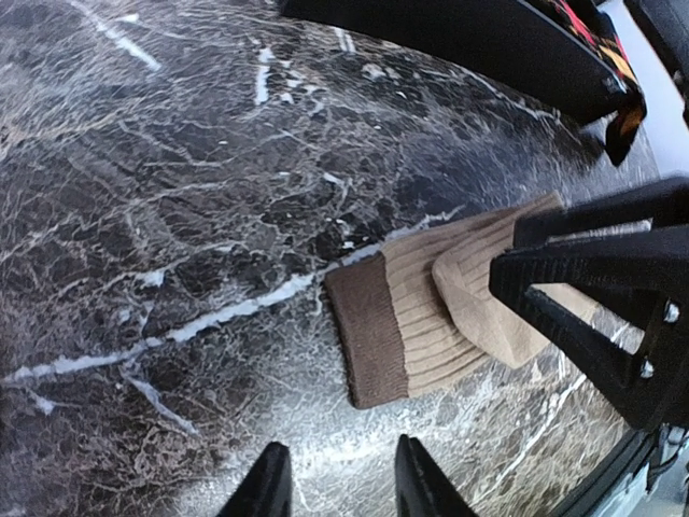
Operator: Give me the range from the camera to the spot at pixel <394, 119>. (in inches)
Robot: 8 inches
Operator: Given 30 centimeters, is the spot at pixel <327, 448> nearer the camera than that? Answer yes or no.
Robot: yes
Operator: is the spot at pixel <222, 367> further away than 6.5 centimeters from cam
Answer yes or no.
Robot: yes
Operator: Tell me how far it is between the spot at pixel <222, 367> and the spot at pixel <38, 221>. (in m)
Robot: 0.10 meters
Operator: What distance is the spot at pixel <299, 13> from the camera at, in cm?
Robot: 18 centimeters
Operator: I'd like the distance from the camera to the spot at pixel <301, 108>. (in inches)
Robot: 7 inches
